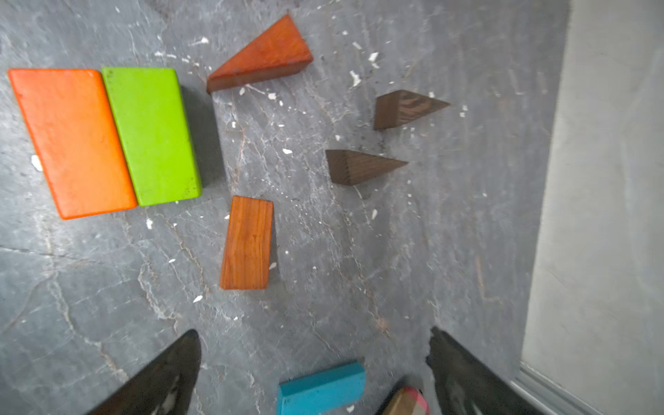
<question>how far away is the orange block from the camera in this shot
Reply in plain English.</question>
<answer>I'd say 15.8 centimetres.</answer>
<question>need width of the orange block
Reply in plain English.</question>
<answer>About 2.9 centimetres across.</answer>
